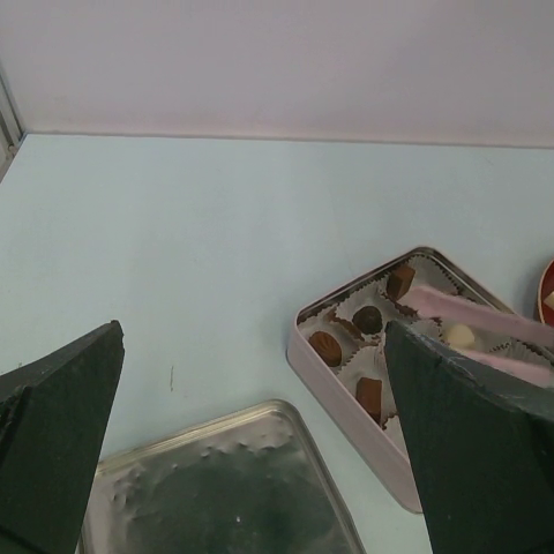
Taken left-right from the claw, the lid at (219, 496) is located 0.03 metres left.
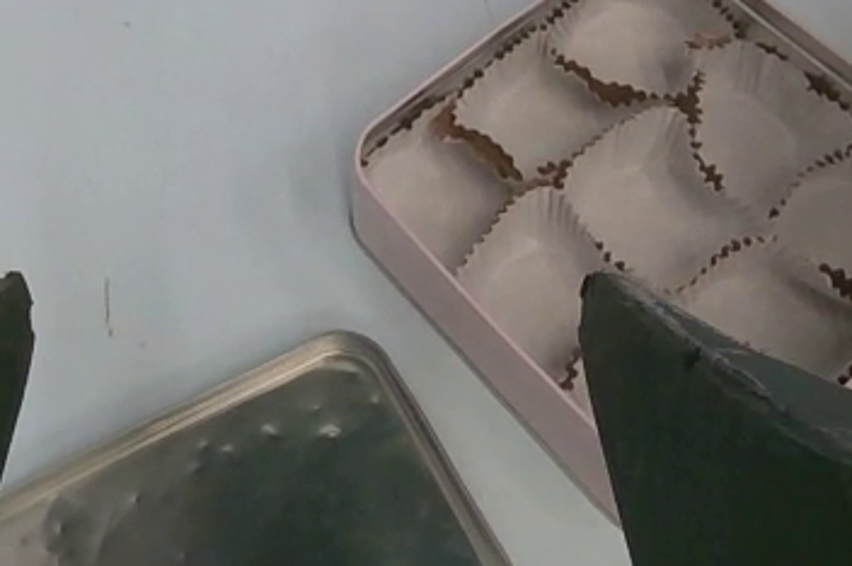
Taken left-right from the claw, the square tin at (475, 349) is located 0.06 metres right.
